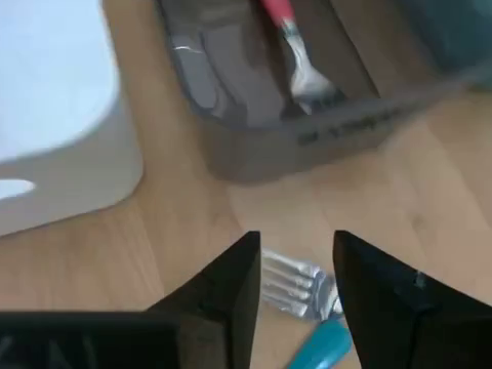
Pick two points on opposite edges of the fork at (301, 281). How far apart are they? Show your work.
True size ≈ 2.7 cm
Endpoints: (292, 314), (308, 262)
Size in the image = √((308 - 292)² + (314 - 262)²) = 54 px
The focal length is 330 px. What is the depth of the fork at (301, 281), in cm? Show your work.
Distance = focal length · true size / size in the image = 330 · 2.7 / 54 = 16.5 cm
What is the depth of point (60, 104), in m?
0.10
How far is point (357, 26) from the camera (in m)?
0.23
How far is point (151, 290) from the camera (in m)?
0.16
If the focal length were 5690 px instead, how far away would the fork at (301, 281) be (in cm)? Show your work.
Distance = focal length · true size / size in the image = 5690 · 2.7 / 54 = 284.5 cm
